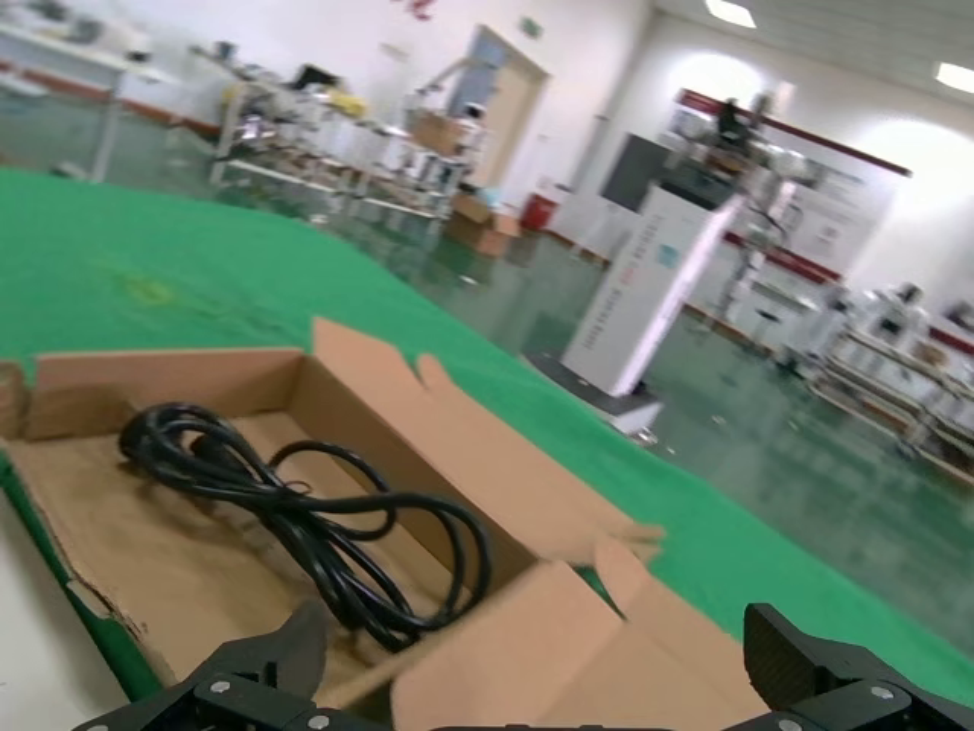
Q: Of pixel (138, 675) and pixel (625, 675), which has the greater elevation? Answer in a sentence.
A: The one that's higher is pixel (625, 675).
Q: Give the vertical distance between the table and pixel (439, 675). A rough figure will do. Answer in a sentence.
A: Pixel (439, 675) is 59 millimeters above the table.
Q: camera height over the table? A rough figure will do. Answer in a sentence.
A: The lens's height over the table is 241 millimeters.
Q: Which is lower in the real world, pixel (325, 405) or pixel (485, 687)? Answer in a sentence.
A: Of pixel (325, 405) and pixel (485, 687), pixel (325, 405) is lower.
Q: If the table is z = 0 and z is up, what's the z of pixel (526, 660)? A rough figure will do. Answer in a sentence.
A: Measured up from the table, pixel (526, 660) is at 54 millimeters.
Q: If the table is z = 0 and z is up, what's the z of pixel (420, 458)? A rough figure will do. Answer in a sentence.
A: Relative to the table, the height of pixel (420, 458) is 43 millimeters.
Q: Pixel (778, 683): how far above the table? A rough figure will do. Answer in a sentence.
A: Measured up from the table, pixel (778, 683) is at 169 millimeters.
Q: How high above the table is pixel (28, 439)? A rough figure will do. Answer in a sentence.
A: Measured up from the table, pixel (28, 439) is at 0 millimeters.
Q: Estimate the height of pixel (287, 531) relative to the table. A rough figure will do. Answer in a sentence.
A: Relative to the table, the height of pixel (287, 531) is 26 millimeters.
